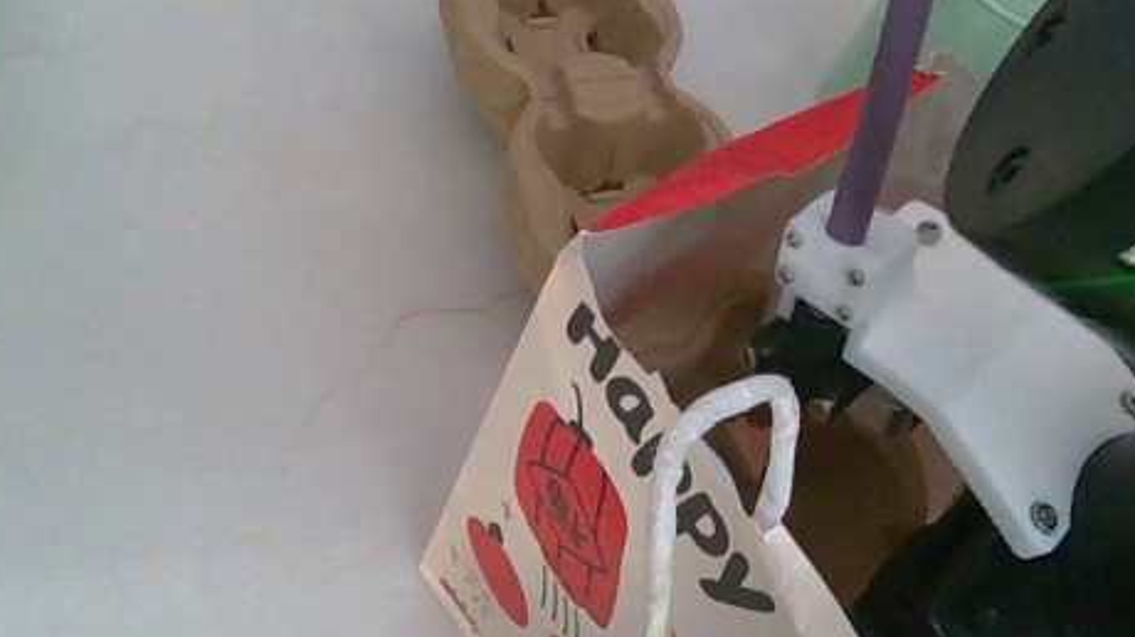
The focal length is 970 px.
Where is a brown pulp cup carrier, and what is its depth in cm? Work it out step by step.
Pixel: (556, 8)
Edge pixels: (482, 113), (679, 30)
Size in the image = √((679 - 482)² + (113 - 30)²) = 214 px
Physical size ≈ 10.3 cm
Depth = focal length · physical size / size in the image = 970 · 10.3 / 214 = 46.7 cm
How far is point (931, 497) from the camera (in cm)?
28.4
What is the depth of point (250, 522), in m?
0.388
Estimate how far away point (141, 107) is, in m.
0.456
